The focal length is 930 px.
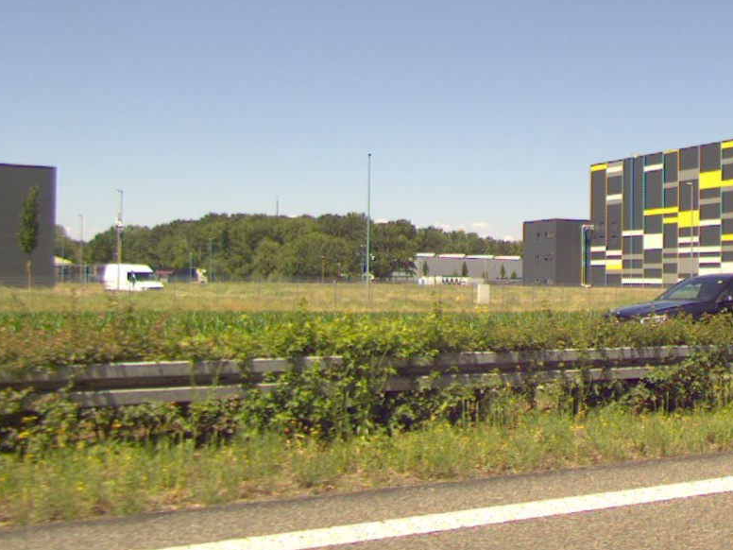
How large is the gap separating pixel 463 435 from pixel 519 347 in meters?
1.42

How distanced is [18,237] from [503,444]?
7412 cm

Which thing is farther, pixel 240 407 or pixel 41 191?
pixel 41 191

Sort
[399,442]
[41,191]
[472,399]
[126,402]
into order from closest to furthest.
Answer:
[399,442] → [126,402] → [472,399] → [41,191]

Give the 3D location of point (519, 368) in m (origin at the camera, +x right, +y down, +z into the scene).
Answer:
(1.43, 0.83, 8.49)

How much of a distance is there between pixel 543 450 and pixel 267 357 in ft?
7.60

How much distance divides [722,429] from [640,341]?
151 centimetres

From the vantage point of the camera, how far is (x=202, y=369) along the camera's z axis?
7485mm

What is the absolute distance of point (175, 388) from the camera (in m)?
7.39

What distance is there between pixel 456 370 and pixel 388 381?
648 mm

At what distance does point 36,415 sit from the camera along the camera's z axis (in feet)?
22.3

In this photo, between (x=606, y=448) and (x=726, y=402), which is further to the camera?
(x=726, y=402)

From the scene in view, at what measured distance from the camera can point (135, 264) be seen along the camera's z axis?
72.3 meters

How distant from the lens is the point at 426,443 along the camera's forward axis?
675cm

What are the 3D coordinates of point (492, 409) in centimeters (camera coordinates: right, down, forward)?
(110, 112, 795)

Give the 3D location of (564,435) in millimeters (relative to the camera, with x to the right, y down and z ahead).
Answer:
(1567, 1217, 7220)

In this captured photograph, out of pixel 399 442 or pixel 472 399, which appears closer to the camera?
pixel 399 442

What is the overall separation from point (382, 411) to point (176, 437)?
5.44ft

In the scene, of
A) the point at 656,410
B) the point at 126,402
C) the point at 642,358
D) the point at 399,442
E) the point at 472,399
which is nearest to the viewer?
the point at 399,442

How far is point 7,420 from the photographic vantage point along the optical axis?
7042mm

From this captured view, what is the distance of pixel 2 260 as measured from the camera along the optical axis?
75.6 m

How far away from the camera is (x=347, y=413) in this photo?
7784mm

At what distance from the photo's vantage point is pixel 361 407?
7.79 meters
